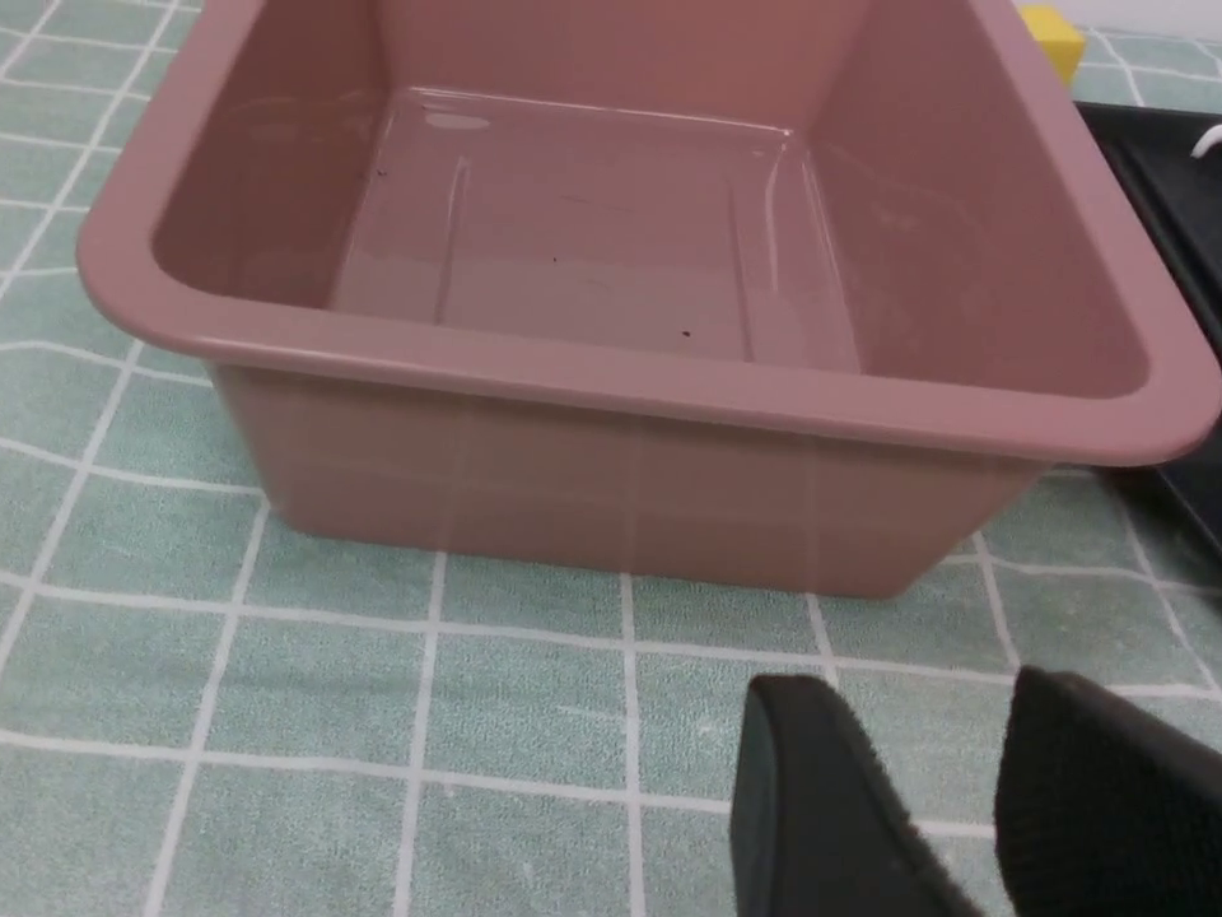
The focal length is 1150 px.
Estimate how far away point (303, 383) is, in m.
0.224
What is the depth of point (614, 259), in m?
0.381
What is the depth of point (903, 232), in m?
0.350
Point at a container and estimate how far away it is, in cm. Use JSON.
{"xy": [667, 288], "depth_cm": 37.3}
